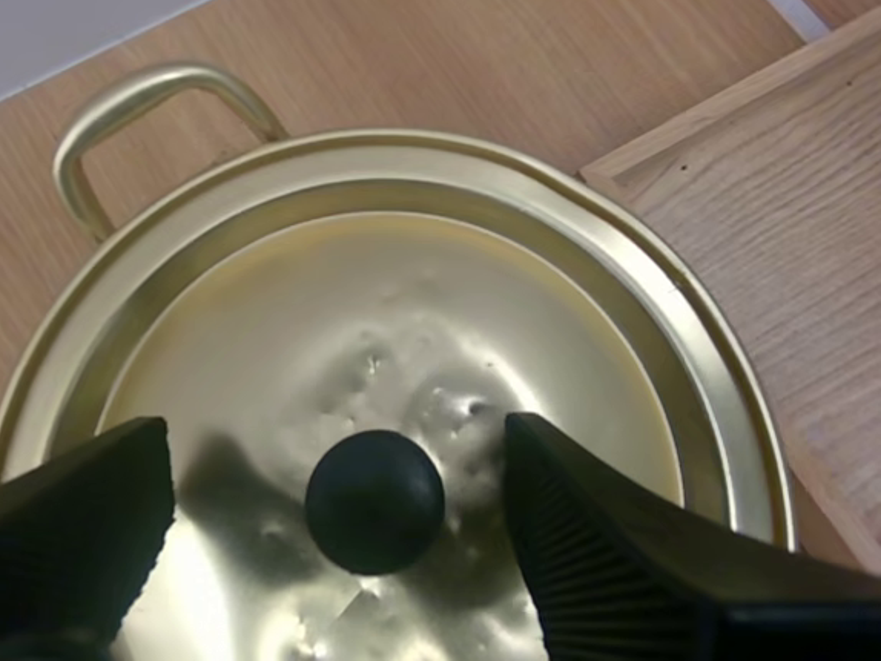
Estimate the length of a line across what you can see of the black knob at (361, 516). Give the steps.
Physical size ~ 2.7 cm
Endpoints: (324, 554), (425, 453)
Size in the image = sqrt((425 - 324)**2 + (554 - 453)**2) = 143 px
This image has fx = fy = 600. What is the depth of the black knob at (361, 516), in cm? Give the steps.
Depth = focal length * physical size / size in the image = 600 * 2.7 / 143 = 11.3 cm
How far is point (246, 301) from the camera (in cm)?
14.2
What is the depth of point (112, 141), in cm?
23.1
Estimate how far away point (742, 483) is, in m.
0.125
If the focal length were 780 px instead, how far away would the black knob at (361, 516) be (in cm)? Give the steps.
Depth = focal length * physical size / size in the image = 780 * 2.7 / 143 = 14.7 cm
